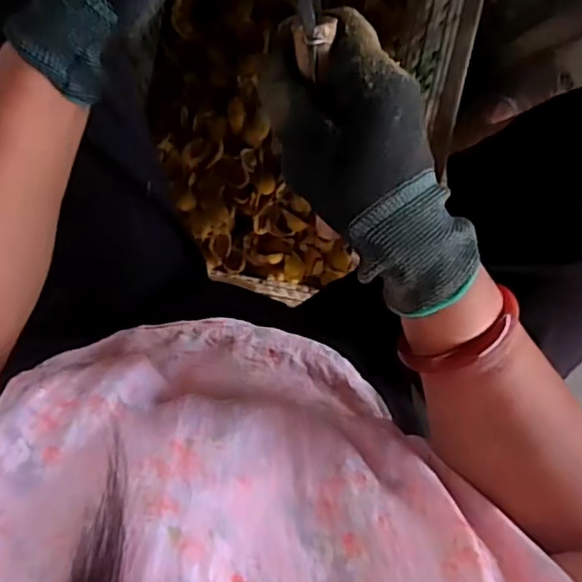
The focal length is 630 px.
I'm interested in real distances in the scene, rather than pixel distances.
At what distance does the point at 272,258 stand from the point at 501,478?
55.0 cm

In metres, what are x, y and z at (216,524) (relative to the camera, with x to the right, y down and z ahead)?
(-0.032, 0.097, 0.266)

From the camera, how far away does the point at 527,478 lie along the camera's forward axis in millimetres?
330

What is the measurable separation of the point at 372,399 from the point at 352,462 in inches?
3.92

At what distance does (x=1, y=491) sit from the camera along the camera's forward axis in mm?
252

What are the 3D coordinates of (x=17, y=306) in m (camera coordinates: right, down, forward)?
(-0.159, 0.009, 0.354)

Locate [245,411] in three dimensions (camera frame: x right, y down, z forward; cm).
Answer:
(-2.7, 6.7, 35.4)

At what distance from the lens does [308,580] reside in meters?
0.275

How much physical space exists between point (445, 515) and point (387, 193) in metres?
0.154

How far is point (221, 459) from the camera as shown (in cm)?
30.2

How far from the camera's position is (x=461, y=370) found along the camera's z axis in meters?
0.329

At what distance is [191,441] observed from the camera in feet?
1.006

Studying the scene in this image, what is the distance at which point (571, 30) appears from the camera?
679 millimetres

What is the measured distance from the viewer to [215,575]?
0.248 m

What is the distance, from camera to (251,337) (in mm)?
439

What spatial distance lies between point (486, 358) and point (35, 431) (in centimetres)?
22.1

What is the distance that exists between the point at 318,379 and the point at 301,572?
0.170m
